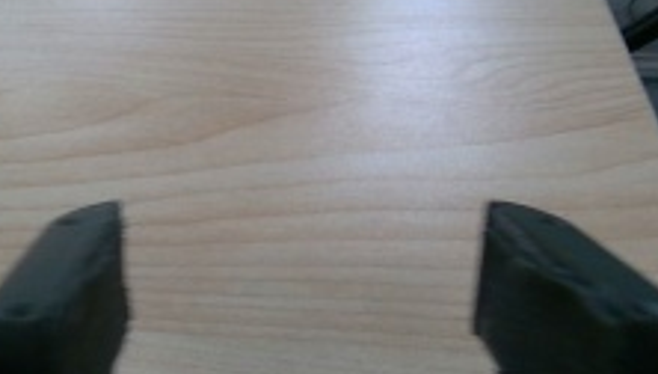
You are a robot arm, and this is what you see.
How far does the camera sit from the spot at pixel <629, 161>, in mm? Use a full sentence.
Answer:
Looking through the camera, the spot at pixel <629, 161> is about 182 millimeters away.
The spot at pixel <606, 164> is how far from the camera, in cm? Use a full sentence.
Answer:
The distance between the lens and the spot at pixel <606, 164> is 18.1 centimeters.
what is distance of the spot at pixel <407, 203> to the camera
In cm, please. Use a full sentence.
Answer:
Measured from the camera, the spot at pixel <407, 203> is 16.9 centimeters away.
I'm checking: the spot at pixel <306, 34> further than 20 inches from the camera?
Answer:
no
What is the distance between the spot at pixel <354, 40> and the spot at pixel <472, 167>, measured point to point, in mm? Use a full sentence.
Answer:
The spot at pixel <354, 40> and the spot at pixel <472, 167> sit about 70 millimeters from each other.
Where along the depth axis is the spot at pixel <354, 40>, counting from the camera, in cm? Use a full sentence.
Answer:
The estimated depth of the spot at pixel <354, 40> from the camera is 22.5 centimeters.
